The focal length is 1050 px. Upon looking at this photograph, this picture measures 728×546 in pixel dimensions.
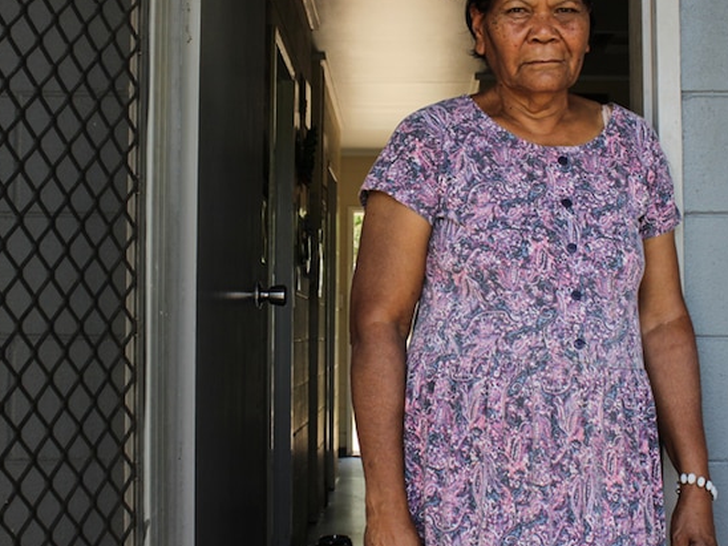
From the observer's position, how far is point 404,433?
1.45m

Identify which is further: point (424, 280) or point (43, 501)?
point (43, 501)

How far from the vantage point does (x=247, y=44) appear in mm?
2518

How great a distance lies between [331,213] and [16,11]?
5.80 m

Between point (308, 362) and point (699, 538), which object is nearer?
point (699, 538)

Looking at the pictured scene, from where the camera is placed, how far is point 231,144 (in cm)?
229

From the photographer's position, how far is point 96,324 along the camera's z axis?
195cm

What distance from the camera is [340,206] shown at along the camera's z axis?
954cm

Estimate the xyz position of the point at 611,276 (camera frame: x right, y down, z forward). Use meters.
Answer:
(0.34, 0.01, 1.46)

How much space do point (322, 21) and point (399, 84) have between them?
56.3 inches

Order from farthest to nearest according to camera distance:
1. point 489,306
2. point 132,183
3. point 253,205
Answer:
point 253,205 → point 132,183 → point 489,306

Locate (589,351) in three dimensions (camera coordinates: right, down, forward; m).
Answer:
(0.30, 0.11, 1.42)

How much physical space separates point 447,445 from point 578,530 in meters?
0.20

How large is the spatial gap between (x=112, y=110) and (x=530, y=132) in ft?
2.64

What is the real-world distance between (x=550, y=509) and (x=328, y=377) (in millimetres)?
6255

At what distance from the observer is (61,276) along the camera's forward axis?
1.94 m

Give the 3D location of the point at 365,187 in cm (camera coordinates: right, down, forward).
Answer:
(0, -12, 150)

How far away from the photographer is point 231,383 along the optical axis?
7.77 ft

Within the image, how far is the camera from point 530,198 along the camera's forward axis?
4.80ft

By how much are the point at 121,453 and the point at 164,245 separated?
1.25 feet

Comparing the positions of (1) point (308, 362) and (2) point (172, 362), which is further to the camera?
(1) point (308, 362)

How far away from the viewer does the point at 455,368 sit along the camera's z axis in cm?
142

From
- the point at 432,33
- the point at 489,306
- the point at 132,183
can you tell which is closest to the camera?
the point at 489,306
